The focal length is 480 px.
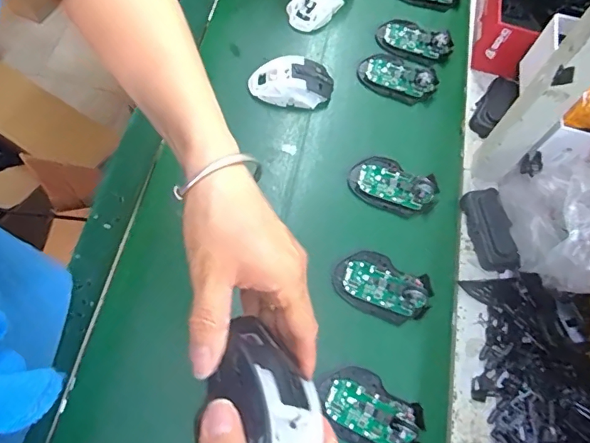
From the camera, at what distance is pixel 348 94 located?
696 mm

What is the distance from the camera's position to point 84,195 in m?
0.91

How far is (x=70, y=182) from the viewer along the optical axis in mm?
894

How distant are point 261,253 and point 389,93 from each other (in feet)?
1.70

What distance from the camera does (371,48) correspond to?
2.403 feet

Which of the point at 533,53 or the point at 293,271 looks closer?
the point at 293,271

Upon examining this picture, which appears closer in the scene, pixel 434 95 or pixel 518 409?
pixel 518 409

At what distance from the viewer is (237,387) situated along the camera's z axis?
0.786 feet

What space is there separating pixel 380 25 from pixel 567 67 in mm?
356

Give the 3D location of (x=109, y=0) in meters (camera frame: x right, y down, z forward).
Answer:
(-0.116, -0.137, 0.296)

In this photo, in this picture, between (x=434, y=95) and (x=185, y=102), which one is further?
(x=434, y=95)

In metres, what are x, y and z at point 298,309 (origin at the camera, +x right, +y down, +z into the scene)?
(0.002, 0.049, 0.267)

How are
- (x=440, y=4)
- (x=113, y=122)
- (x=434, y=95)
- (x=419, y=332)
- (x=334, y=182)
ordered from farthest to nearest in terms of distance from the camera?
(x=113, y=122), (x=440, y=4), (x=434, y=95), (x=334, y=182), (x=419, y=332)

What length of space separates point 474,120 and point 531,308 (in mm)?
275

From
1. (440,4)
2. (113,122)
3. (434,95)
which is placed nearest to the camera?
(434,95)

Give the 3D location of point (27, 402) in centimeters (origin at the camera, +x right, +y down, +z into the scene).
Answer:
(-14.4, 9.7, 25.6)

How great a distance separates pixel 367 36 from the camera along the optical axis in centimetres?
74.2

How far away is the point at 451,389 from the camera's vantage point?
532 millimetres

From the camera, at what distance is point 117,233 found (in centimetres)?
57.5

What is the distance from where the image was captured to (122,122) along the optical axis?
5.170 feet

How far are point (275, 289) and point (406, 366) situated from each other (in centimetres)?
33.9

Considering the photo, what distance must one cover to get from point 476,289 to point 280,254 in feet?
1.31

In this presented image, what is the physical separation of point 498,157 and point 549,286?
0.549 feet
